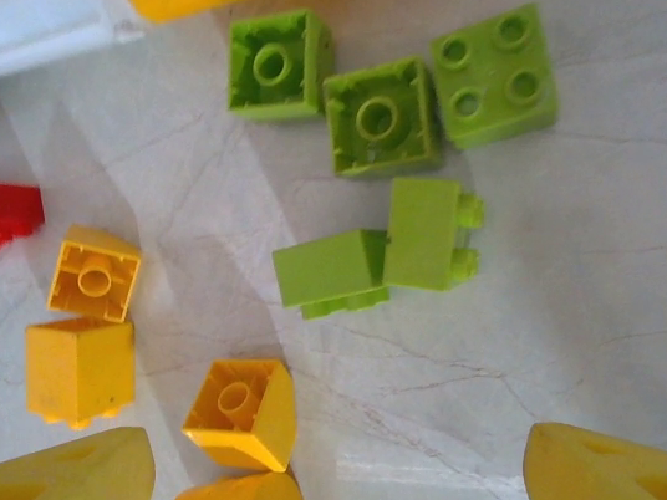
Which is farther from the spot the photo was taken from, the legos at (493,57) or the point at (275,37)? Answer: The point at (275,37).
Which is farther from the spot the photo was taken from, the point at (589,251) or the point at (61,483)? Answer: The point at (589,251).
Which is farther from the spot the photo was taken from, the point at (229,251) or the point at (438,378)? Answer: The point at (229,251).
